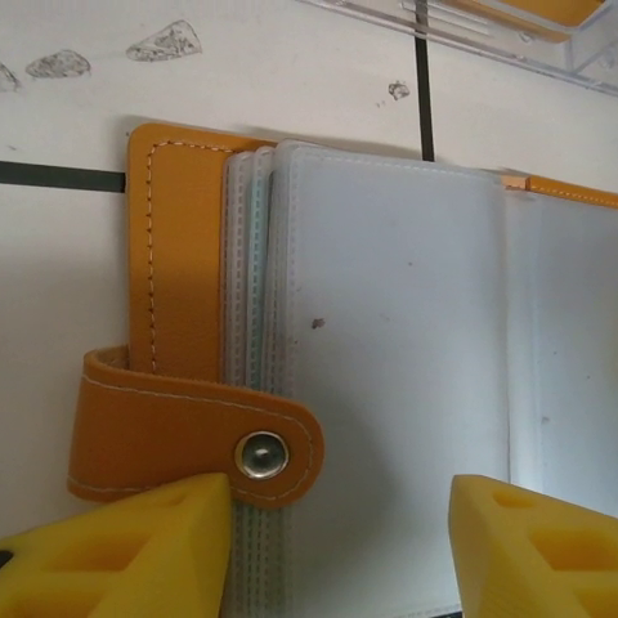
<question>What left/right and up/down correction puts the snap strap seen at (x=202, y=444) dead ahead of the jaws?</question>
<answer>0.9 in to the left, 0.6 in up</answer>
